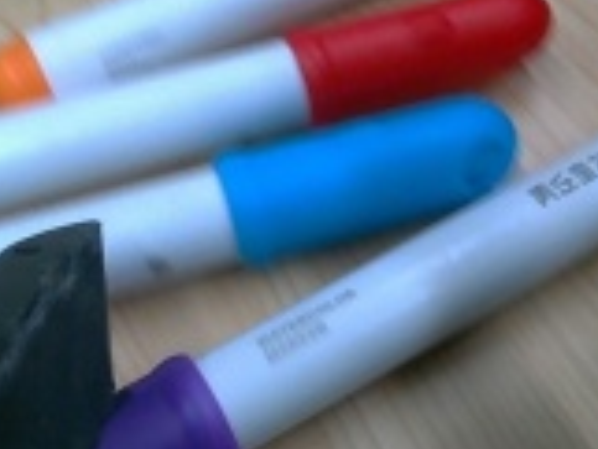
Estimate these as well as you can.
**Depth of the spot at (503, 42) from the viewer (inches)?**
5.4 in

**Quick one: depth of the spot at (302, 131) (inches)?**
5.2 in

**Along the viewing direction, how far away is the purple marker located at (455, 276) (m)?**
0.112 m

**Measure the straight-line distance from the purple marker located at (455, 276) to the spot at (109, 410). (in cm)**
4.9 cm

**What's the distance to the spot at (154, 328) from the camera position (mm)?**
123 mm

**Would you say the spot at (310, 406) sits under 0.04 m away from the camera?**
No

